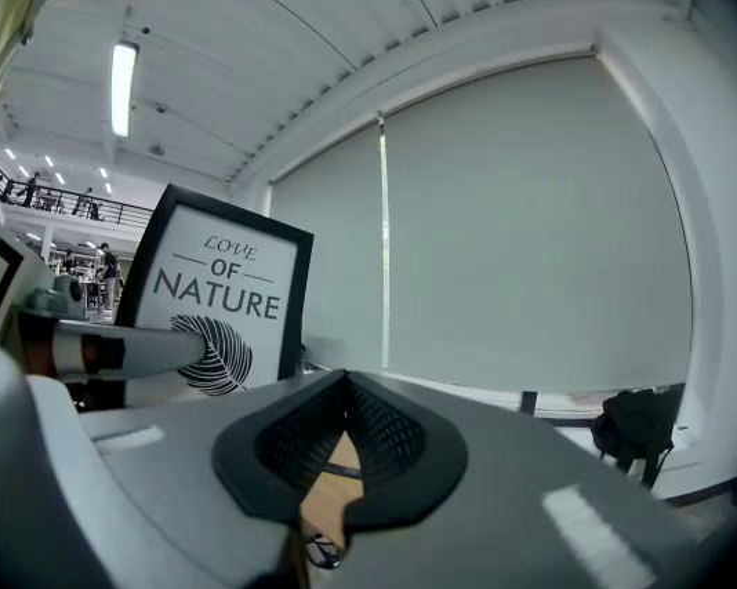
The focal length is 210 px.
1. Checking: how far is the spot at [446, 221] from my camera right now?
Estimated at 114.2cm.
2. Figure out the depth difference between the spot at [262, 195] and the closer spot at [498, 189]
by 142.4cm
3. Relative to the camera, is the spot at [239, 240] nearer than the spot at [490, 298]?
yes
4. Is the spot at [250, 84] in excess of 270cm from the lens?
no
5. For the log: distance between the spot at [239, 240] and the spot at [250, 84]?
It's about 231.1cm.
